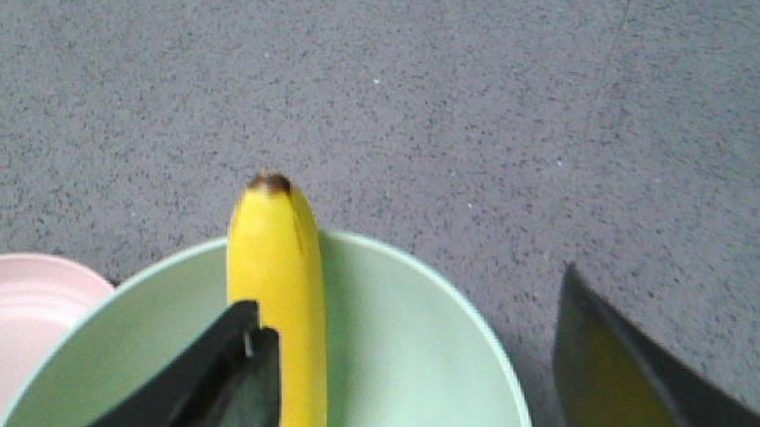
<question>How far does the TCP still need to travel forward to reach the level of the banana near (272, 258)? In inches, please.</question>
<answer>5.2 in</answer>
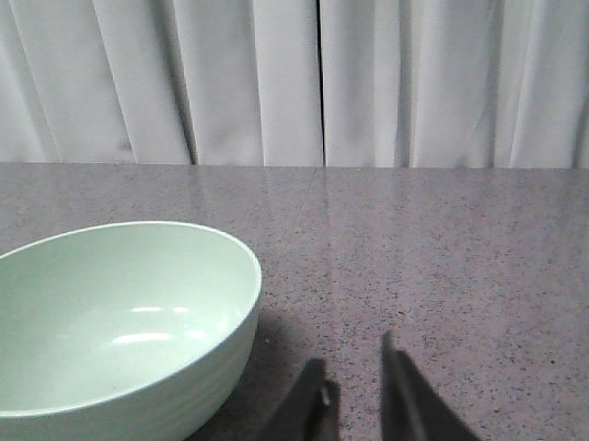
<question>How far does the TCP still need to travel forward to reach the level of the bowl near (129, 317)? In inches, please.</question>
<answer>10.9 in</answer>
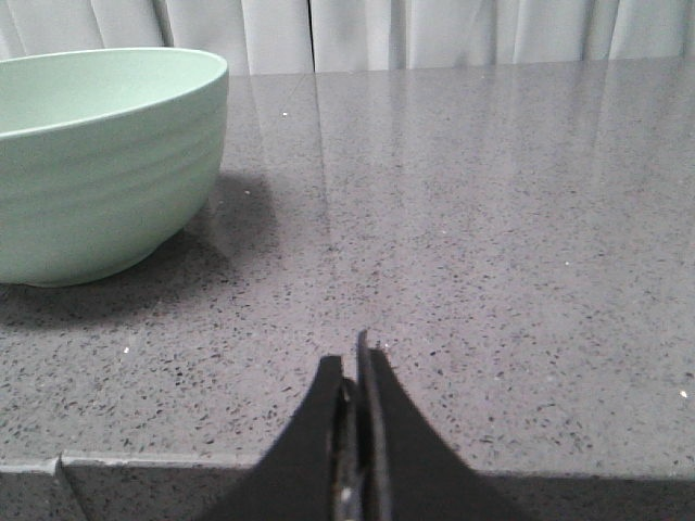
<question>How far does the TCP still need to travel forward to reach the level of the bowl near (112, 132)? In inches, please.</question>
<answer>4.7 in</answer>
